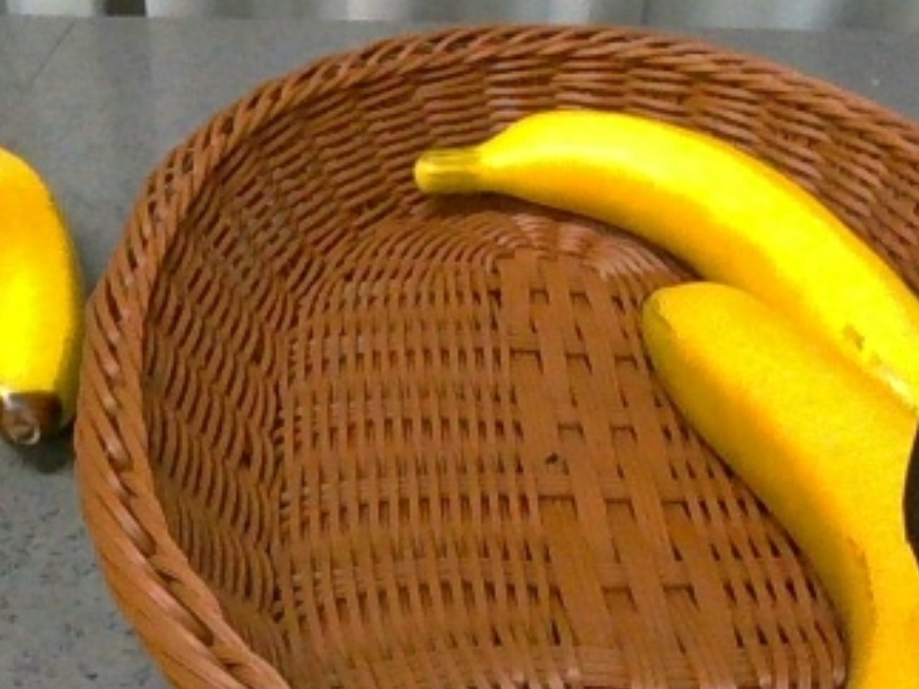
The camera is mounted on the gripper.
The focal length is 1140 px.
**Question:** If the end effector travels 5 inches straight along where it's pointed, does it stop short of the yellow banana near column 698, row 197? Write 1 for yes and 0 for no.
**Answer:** 1

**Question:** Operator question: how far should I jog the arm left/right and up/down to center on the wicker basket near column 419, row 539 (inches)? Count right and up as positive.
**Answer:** (0.6, -5.7)

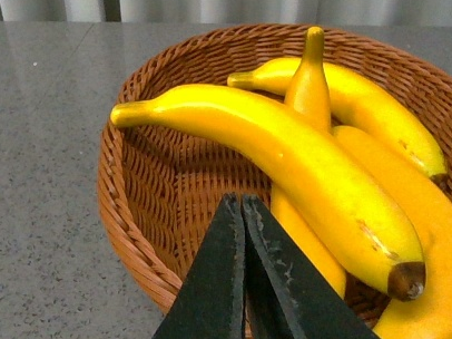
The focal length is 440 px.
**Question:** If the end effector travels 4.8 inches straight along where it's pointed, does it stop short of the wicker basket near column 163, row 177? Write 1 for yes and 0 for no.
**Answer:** 1

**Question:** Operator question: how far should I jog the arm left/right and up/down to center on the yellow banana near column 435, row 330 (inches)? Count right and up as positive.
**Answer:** (3.7, -4.0)

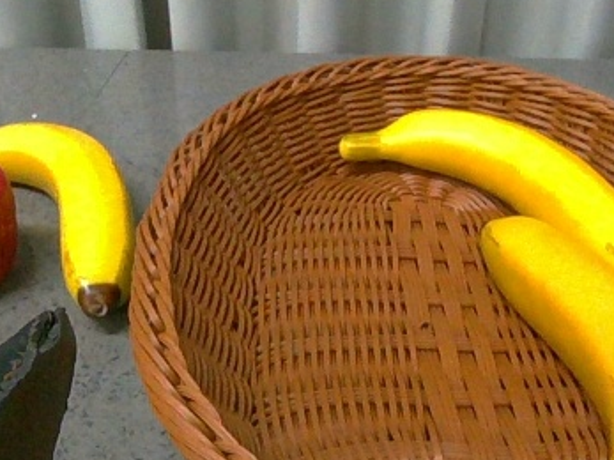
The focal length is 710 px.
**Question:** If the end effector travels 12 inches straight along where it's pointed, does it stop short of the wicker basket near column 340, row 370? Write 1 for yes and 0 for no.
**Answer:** 0

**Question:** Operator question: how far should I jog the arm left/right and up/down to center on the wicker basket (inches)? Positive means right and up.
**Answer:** (0.6, -5.7)

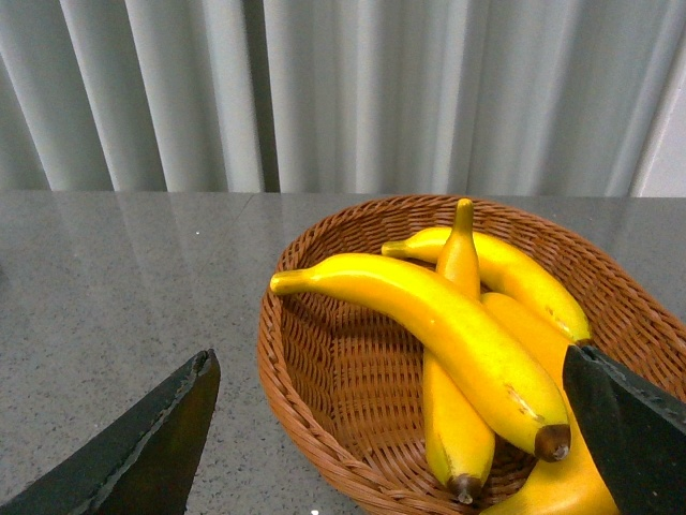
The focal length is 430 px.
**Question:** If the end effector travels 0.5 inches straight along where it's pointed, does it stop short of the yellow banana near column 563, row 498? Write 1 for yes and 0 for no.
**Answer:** 1

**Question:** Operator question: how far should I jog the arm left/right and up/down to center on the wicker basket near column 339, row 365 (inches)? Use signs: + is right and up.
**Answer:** (-0.5, -5.9)

